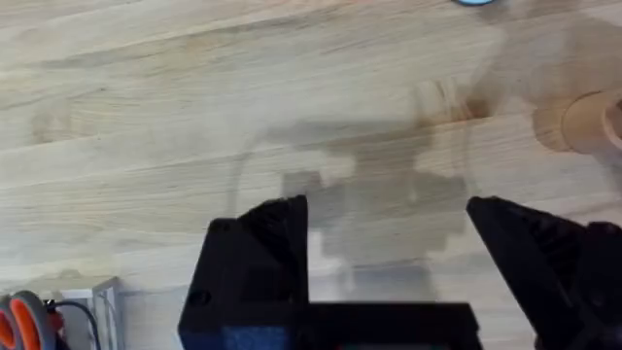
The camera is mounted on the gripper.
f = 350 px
Is the distance from the camera to the point at (266, 108) smaller than the distance from the camera to the point at (532, 247)?
[A] No [B] Yes
[A]
Depth estimate for the container near (583, 122), please.
[A] 324mm [B] 49mm [C] 173mm [D] 92mm
[A]
distance camera the point at (611, 58)
[A] 349mm [B] 490mm [C] 248mm
[A]
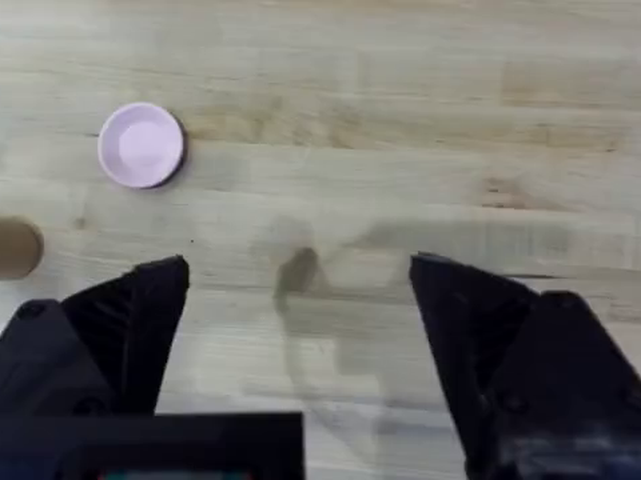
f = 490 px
Depth estimate for the pink plate near (140, 144), please.
[A] 308mm [B] 444mm [C] 641mm
[B]
distance camera the point at (254, 219)
[A] 692mm [B] 1701mm [C] 1085mm [D] 442mm
[D]
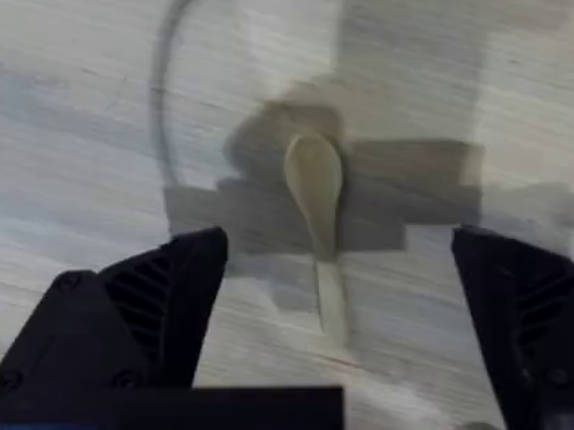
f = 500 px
Depth estimate for the point at (415, 251), please.
[A] 1267mm [B] 719mm [C] 232mm [D] 409mm
[C]
distance camera the wooden spoon near (318, 212)
[A] 114mm [B] 226mm
[B]
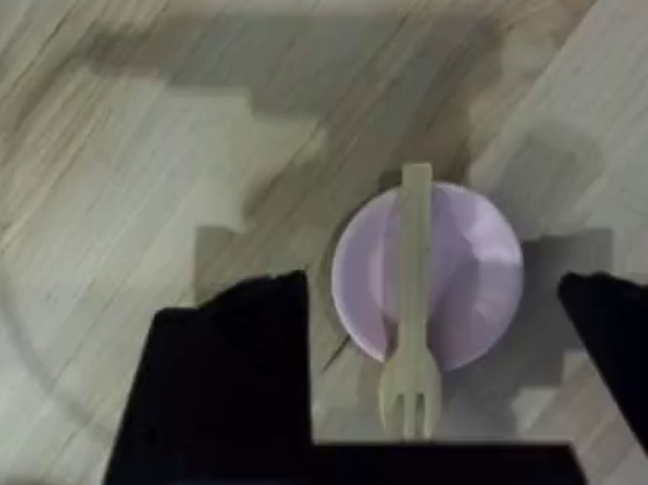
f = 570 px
Depth estimate for the wooden fork near (409, 295), please.
[A] 415mm [B] 234mm
[B]
distance camera the pink plate near (475, 270)
[A] 242mm [B] 359mm
[A]
